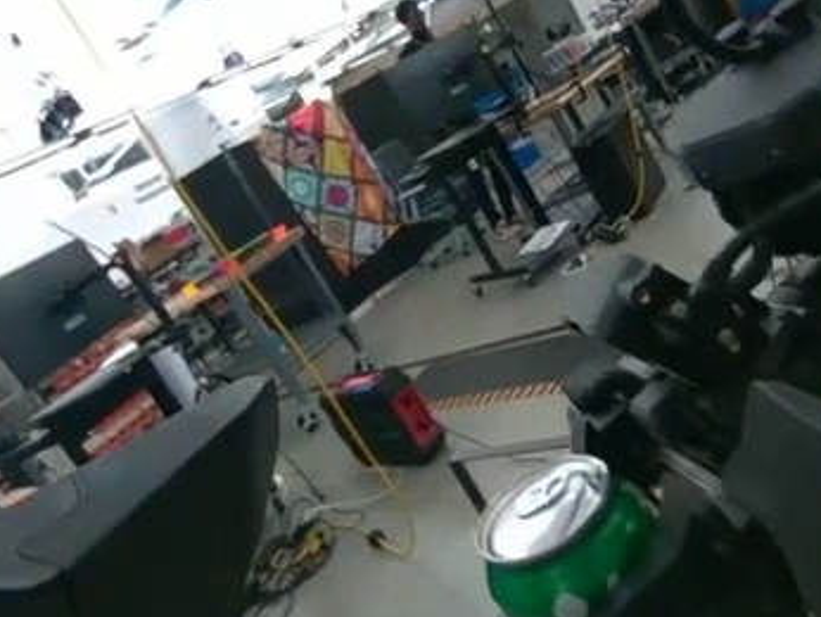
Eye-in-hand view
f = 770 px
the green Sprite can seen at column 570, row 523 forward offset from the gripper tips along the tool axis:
11.9 centimeters
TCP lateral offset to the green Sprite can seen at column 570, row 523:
Right 3.2 centimeters
